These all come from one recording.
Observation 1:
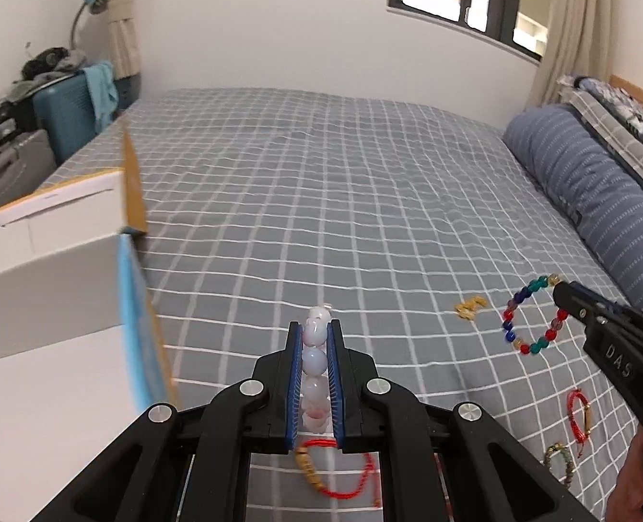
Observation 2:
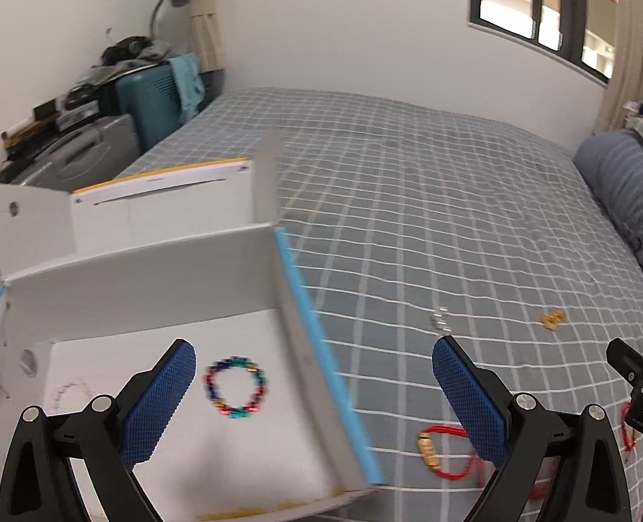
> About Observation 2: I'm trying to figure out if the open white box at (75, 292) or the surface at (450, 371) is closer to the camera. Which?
The surface at (450, 371)
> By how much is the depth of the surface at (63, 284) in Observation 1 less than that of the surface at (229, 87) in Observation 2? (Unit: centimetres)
87.2cm
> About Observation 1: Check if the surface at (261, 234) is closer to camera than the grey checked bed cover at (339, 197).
Yes
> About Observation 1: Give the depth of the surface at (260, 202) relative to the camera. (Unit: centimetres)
50.4cm
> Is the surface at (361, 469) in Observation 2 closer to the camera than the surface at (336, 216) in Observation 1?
Yes
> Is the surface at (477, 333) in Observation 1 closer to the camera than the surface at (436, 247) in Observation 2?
Yes
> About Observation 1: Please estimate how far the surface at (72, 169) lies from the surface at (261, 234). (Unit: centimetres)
64.4cm
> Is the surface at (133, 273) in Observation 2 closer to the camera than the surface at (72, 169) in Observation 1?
Yes
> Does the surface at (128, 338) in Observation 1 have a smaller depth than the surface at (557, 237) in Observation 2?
Yes
